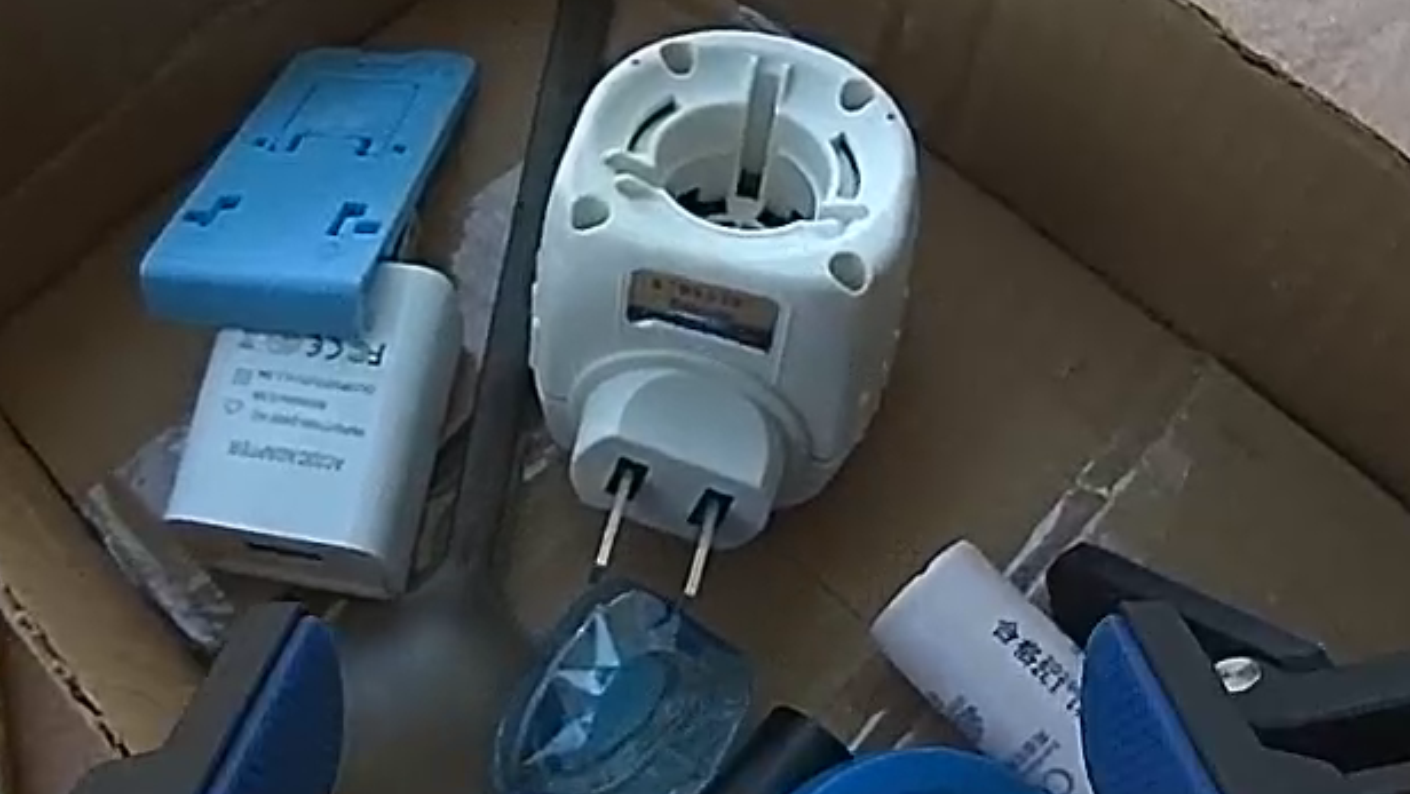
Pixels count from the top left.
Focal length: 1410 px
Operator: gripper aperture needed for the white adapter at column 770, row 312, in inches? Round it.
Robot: Approx. 2 in.
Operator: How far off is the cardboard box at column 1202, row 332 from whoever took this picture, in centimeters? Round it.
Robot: Approx. 23 cm.
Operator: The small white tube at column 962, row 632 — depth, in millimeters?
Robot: Approx. 187 mm.
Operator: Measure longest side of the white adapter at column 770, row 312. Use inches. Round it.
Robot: Approx. 3 in.
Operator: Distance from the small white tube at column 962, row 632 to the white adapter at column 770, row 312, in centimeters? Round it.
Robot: Approx. 5 cm.
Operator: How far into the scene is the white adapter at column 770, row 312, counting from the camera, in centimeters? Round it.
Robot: Approx. 18 cm.
